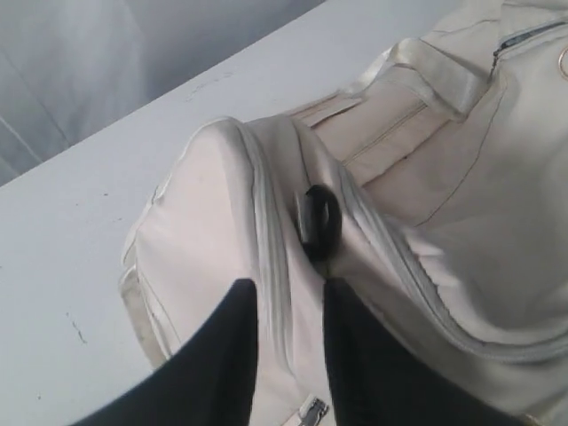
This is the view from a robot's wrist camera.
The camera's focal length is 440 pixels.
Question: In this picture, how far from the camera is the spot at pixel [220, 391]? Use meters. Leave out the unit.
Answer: 0.074

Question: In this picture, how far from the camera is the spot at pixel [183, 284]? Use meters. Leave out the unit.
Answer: 0.346

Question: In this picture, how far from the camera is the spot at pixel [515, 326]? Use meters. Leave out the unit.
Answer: 0.199

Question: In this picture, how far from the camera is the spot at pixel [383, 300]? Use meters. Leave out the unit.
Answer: 0.225

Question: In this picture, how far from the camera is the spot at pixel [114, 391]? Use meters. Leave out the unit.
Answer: 0.366

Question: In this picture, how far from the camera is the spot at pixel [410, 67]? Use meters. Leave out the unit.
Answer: 0.511

